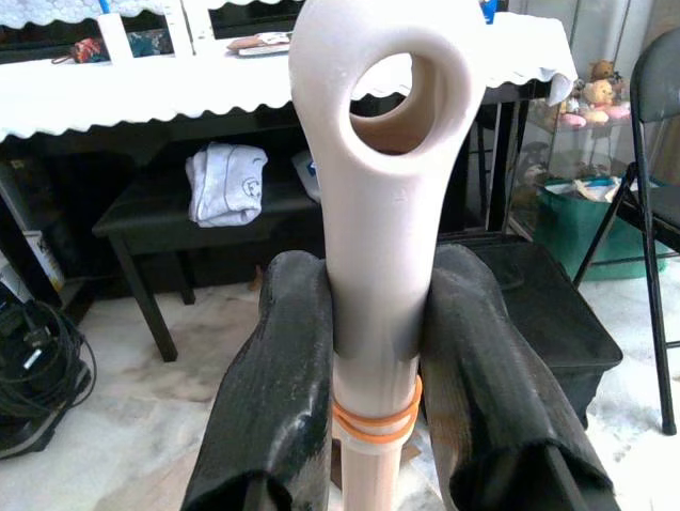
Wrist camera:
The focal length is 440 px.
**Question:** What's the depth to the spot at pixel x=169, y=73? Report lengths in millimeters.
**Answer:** 871 millimeters

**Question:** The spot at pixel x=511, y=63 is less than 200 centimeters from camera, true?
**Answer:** yes

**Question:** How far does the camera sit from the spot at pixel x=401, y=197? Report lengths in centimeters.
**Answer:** 6.8 centimeters

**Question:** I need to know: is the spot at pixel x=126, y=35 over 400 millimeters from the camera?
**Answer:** yes

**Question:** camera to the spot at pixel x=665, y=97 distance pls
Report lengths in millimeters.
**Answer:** 876 millimeters

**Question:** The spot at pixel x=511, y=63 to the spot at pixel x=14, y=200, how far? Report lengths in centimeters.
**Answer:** 137.0 centimeters

